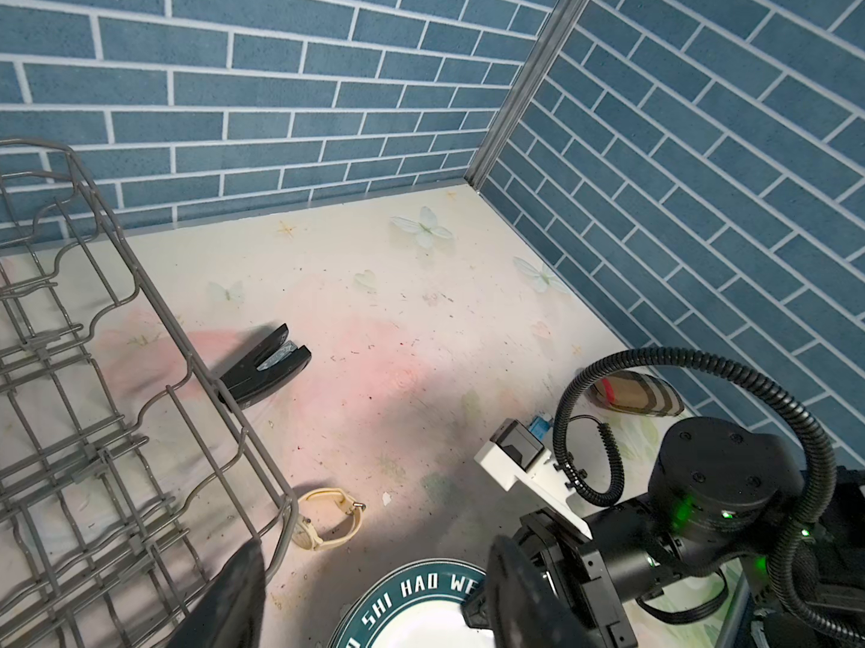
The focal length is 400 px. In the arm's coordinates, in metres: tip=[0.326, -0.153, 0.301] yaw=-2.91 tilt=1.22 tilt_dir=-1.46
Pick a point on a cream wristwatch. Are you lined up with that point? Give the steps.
Cream wristwatch: pixel (328, 517)
Going straight down, the gripper lands: below the image
Offset right in the image ~ 0.054 m
Offset up in the image ~ 0.092 m
Image right, in the arm's axes = (cos(yaw), sin(yaw)) = (cos(-2.91), sin(-2.91)) = (-0.973, -0.230)
Image up, in the arm's axes = (-sin(yaw), cos(yaw)) = (0.230, -0.973)
Move = offset right * image right + offset up * image up = 0.054 * (-0.973, -0.230) + 0.092 * (0.230, -0.973) = (-0.031, -0.102) m
Goal = tip + move = (0.326, -0.153) + (-0.031, -0.102) = (0.295, -0.255) m
Length of the move = sqrt((-0.031)**2 + (-0.102)**2) = 0.107 m
Lined up (within 0.02 m)? 0.107 >= 0.02, so no
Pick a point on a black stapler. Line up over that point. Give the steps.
Black stapler: pixel (262, 371)
Going straight down, the gripper lands: below the image
Offset right in the image ~ -0.032 m
Offset up in the image ~ 0.205 m
Image right, in the arm's axes = (cos(yaw), sin(yaw)) = (cos(-2.91), sin(-2.91)) = (-0.973, -0.230)
Image up, in the arm's axes = (-sin(yaw), cos(yaw)) = (0.230, -0.973)
Move = offset right * image right + offset up * image up = -0.032 * (-0.973, -0.230) + 0.205 * (0.230, -0.973) = (0.078, -0.192) m
Goal = tip + move = (0.326, -0.153) + (0.078, -0.192) = (0.404, -0.345) m
Length of the move = sqrt(0.078**2 + (-0.192)**2) = 0.207 m
Lined up already (within 0.02 m)? 0.207 >= 0.02, so no
